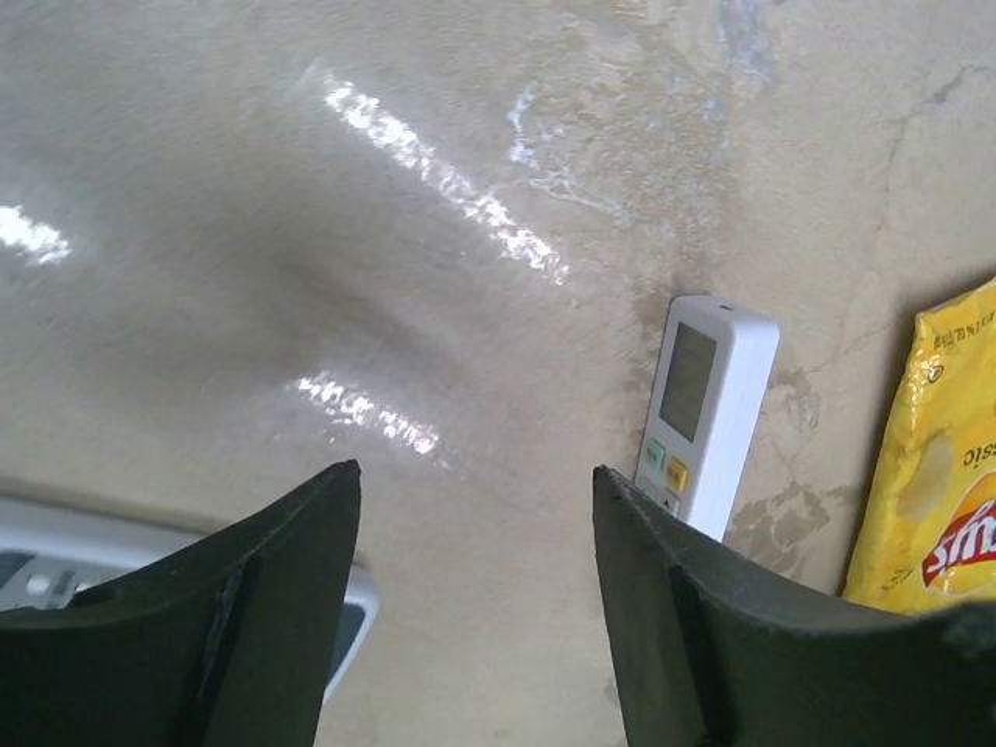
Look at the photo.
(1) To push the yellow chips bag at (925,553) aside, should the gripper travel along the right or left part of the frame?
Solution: Right
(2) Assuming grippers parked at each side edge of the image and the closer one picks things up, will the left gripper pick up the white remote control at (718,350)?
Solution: No
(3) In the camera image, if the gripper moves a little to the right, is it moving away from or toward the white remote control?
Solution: Toward
